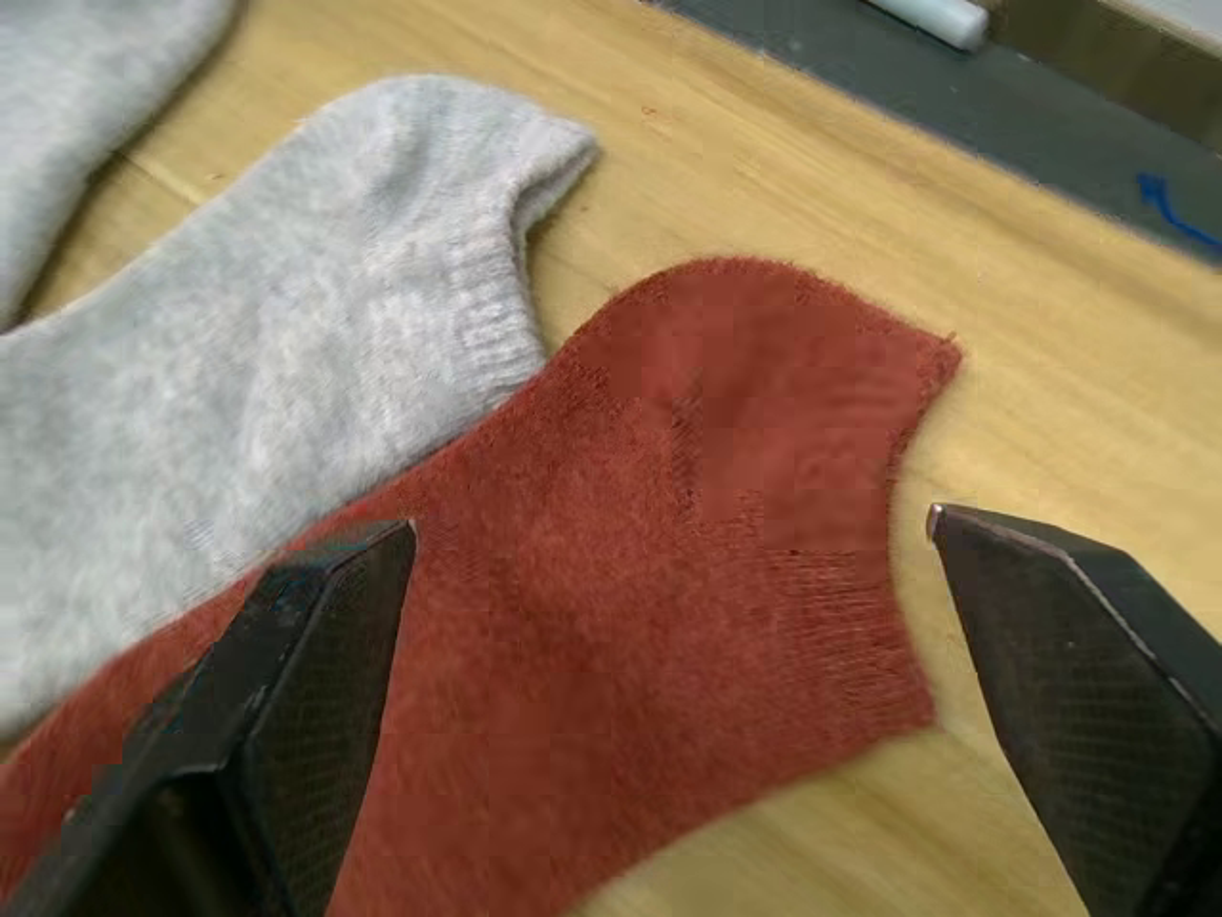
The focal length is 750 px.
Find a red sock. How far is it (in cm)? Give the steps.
Position in the image: (652, 631)
Edges: (522, 393), (733, 807)
Apparent size = √((733 − 522)² + (807 − 393)²) = 465 px
Real size ≈ 8.7 cm
Depth = focal length × real size / apparent size = 750 × 8.7 / 465 = 14.0 cm
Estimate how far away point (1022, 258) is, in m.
0.17
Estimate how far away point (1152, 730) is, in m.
0.06
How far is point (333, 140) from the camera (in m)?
0.18
